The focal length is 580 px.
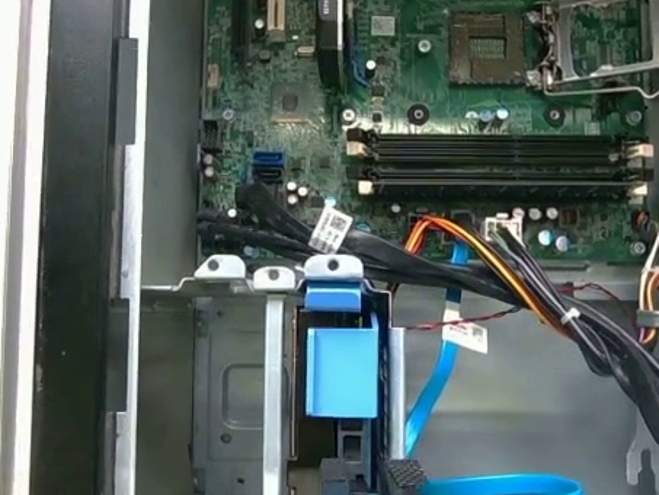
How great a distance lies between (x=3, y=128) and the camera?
34.7 cm

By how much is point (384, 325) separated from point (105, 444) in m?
0.089

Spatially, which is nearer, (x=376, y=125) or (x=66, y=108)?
(x=66, y=108)

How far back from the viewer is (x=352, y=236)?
24.6cm

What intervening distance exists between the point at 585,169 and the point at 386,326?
18.2 cm

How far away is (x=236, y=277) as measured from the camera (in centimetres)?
17.2

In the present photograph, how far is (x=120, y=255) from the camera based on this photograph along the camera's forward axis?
0.538 feet

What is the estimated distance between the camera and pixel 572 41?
0.321 m

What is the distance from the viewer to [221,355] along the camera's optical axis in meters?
0.325

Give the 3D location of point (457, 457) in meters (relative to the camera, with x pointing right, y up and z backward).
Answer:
(0.072, -0.118, -0.319)

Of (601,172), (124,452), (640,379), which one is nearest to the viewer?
(124,452)

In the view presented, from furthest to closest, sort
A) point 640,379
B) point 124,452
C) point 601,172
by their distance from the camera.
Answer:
point 601,172 → point 640,379 → point 124,452

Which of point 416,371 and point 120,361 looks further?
point 416,371

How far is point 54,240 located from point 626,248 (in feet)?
0.924

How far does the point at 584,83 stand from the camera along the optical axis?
1.036 ft

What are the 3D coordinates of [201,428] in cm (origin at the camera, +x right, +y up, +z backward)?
(-7.2, -10.1, -32.0)

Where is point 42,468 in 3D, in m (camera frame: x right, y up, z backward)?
(-0.078, -0.060, -0.153)

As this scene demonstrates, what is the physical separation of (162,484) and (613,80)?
0.303 m

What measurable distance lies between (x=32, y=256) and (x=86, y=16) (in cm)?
21.5

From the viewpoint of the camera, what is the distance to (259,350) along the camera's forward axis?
1.067 ft

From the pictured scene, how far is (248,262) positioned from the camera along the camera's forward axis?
0.318 metres
